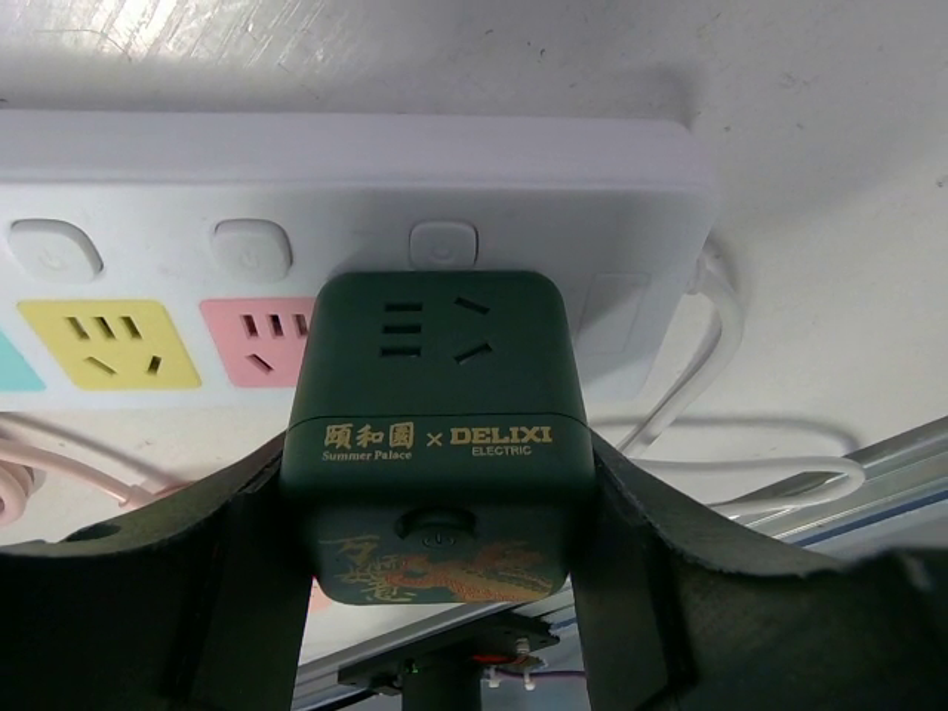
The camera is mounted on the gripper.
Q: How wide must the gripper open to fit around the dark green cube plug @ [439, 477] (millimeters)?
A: 54
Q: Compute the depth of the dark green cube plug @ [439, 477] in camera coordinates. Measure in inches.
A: 3.9
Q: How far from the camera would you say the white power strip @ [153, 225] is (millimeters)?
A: 121
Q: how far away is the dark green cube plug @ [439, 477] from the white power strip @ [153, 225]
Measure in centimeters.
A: 8.1
